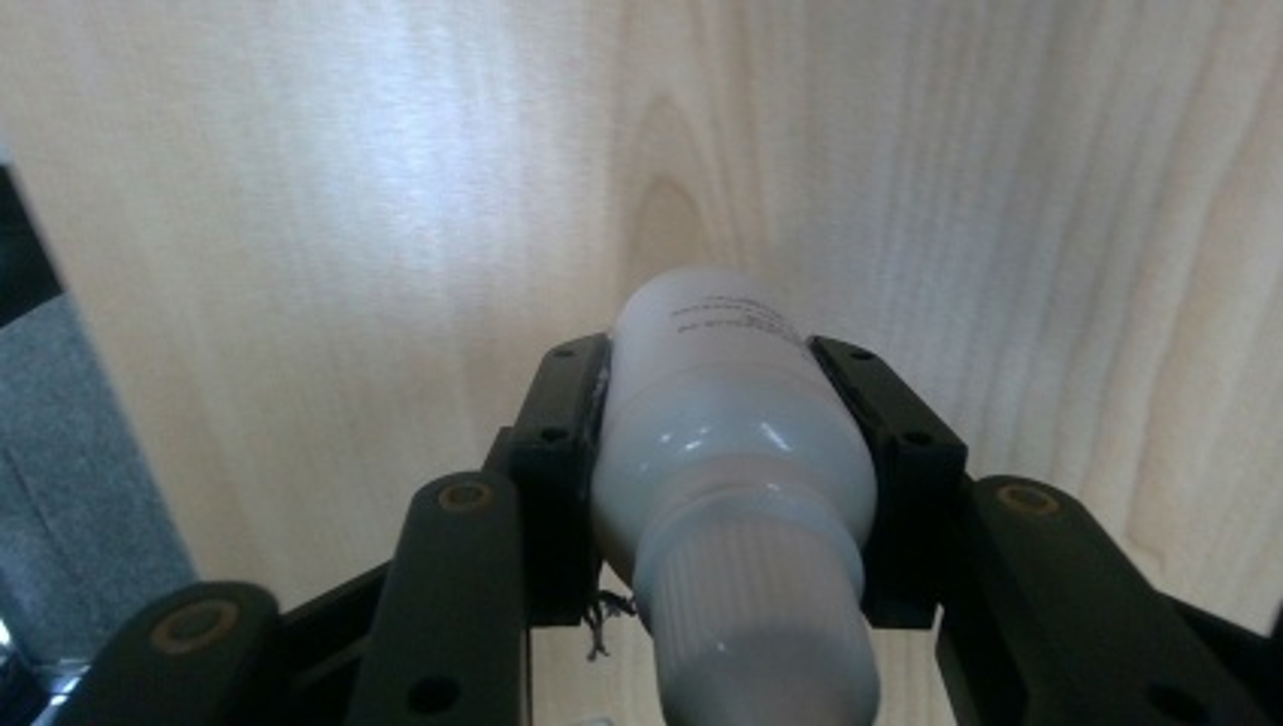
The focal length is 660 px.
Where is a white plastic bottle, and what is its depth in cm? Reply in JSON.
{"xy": [733, 476], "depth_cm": 6.8}
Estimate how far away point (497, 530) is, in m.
0.07
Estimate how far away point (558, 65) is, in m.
0.12
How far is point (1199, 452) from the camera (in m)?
0.16
